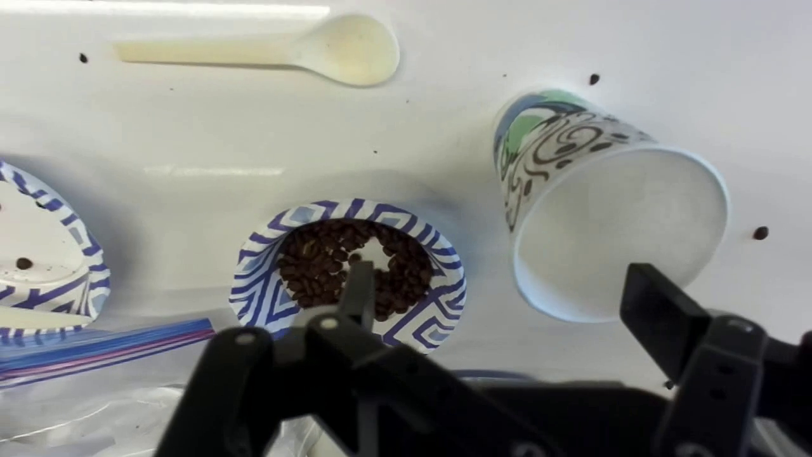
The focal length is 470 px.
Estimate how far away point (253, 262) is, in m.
0.28
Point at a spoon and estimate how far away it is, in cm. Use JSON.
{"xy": [347, 49], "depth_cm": 24.5}
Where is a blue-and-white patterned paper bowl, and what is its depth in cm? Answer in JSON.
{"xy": [263, 305], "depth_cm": 31.3}
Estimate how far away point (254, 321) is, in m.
0.31
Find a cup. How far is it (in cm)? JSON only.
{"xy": [618, 202], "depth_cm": 18.2}
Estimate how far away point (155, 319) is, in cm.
34.8
